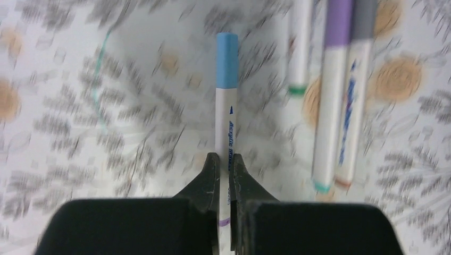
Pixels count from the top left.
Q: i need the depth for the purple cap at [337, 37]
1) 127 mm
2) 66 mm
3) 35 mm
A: 1)
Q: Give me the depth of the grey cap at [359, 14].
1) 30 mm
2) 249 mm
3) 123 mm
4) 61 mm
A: 3)
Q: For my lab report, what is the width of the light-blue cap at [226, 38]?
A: 12 mm.
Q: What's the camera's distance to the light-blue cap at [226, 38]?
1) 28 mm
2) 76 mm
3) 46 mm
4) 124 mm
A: 4)
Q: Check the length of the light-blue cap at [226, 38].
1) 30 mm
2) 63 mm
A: 1)
